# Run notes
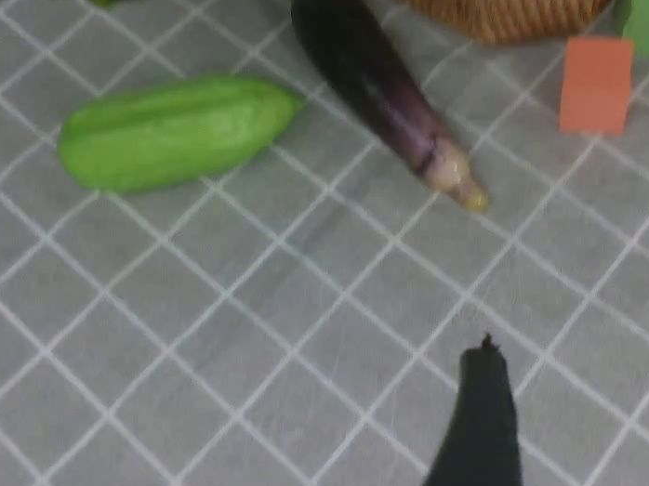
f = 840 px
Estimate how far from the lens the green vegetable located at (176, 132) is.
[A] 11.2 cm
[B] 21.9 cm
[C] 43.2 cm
C
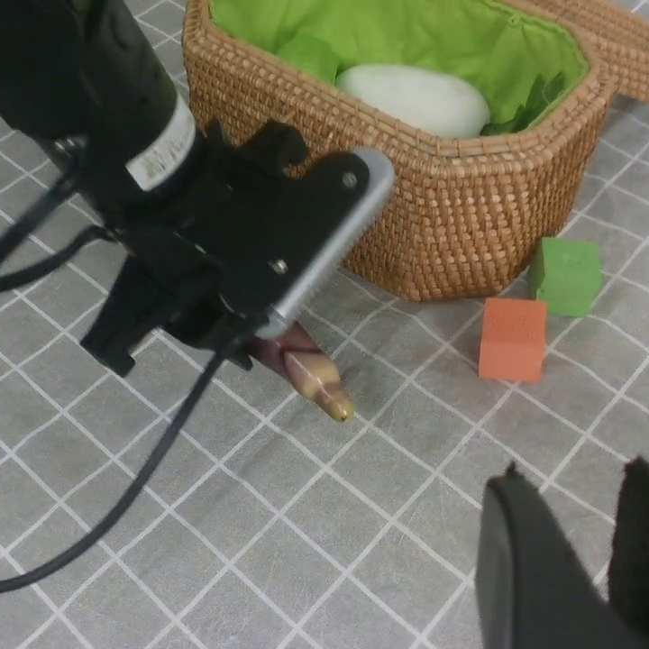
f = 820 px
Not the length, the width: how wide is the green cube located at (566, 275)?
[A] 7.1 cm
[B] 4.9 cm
B
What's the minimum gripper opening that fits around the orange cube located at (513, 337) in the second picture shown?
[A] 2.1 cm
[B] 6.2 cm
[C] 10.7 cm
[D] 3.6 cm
D
